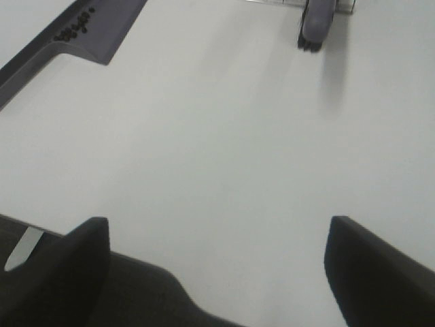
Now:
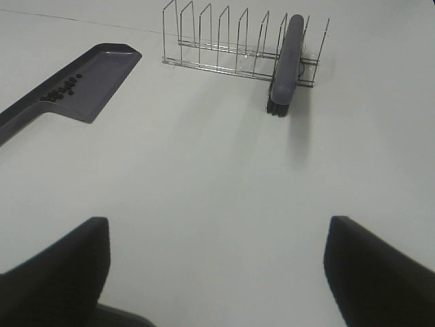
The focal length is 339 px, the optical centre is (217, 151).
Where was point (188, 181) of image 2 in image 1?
[210, 128]
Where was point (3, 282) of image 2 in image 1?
on the gripper
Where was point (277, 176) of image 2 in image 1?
[306, 122]
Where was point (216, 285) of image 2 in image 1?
[238, 237]
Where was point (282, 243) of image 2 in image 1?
[308, 195]
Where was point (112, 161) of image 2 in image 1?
[130, 107]
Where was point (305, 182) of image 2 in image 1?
[337, 128]
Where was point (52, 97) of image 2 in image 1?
[66, 36]
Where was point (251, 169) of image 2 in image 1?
[278, 114]
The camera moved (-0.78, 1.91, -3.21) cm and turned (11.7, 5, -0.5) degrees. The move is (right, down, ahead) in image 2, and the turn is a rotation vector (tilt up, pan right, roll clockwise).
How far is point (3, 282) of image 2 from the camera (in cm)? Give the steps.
In image 1: it moves with the camera, so can't triangulate
Depth ~ 7.7 cm
